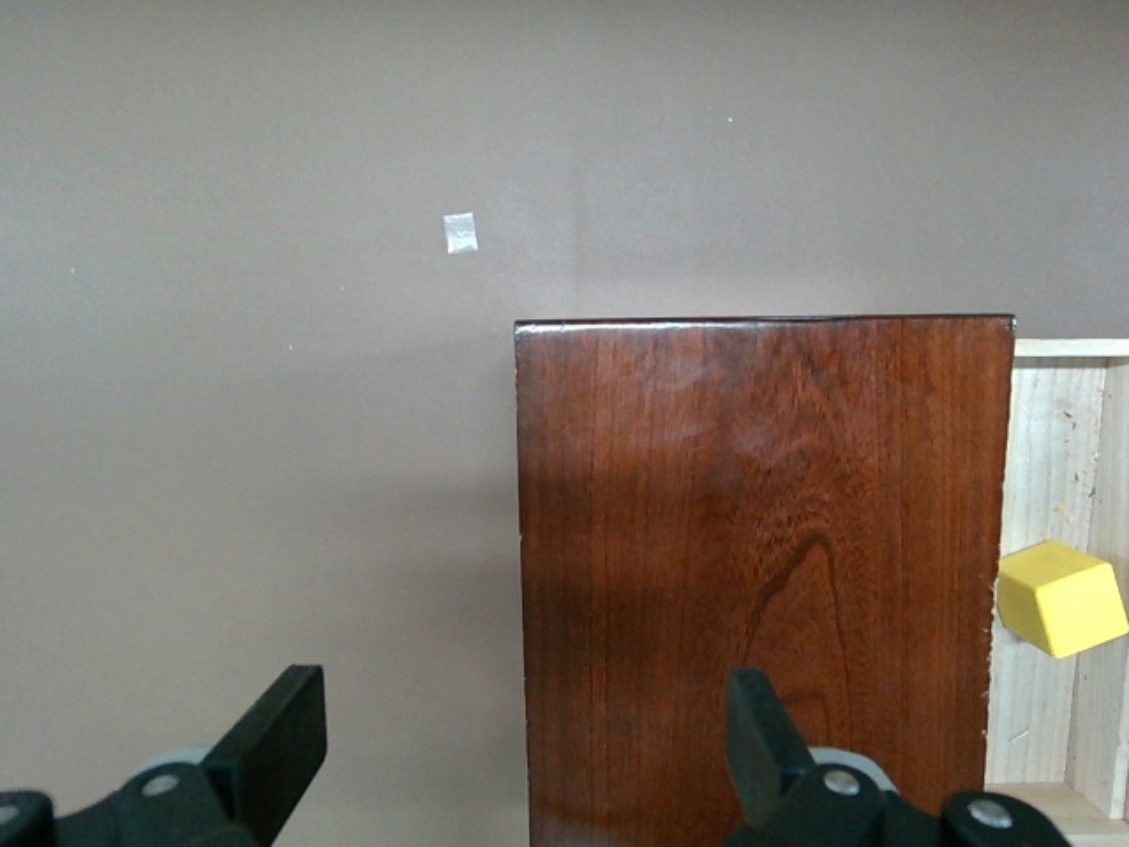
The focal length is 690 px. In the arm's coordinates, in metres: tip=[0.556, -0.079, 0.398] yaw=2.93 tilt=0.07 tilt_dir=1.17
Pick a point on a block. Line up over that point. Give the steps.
Block: at (1062, 599)
Where the gripper would land: (555, 491)
Gap right in the image ~ 0.304 m
Gap up in the image ~ -0.084 m
Image right, in the arm's axes = (cos(yaw), sin(yaw)) = (cos(2.93), sin(2.93)) = (-0.978, 0.210)
Image up, in the arm's axes = (-sin(yaw), cos(yaw)) = (-0.210, -0.978)
Move = gap right * image right + gap up * image up = 0.304 * (-0.978, 0.210) + (-0.084) * (-0.210, -0.978) = (-0.280, 0.146) m
Target = tip + move = (0.556, -0.079) + (-0.280, 0.146) = (0.276, 0.067) m
Length of the move = sqrt((-0.280)**2 + 0.146**2) = 0.316 m
Lined up to begin with (within 0.02 m)? 0.316 >= 0.02, so no
